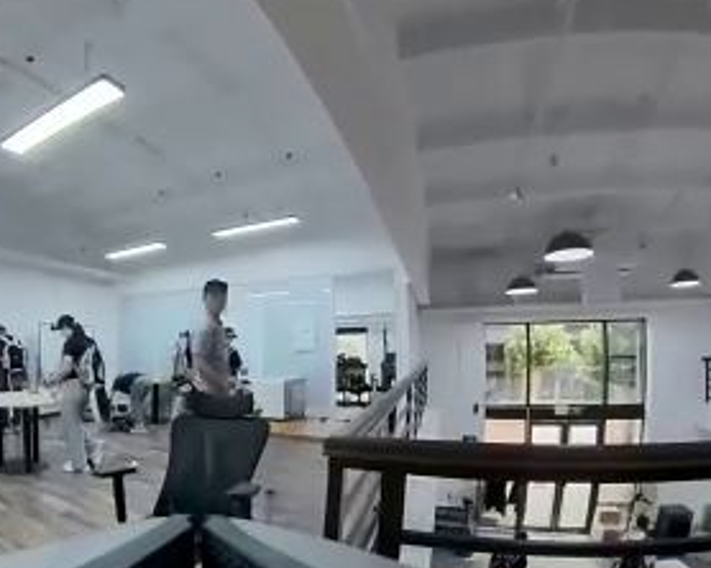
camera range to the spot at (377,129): 178 cm.
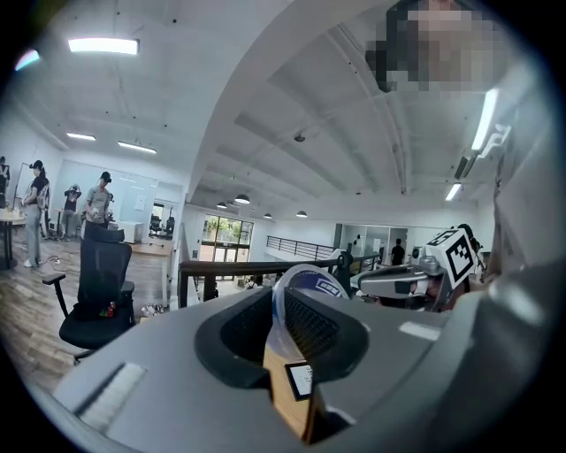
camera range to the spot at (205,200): 740 cm.
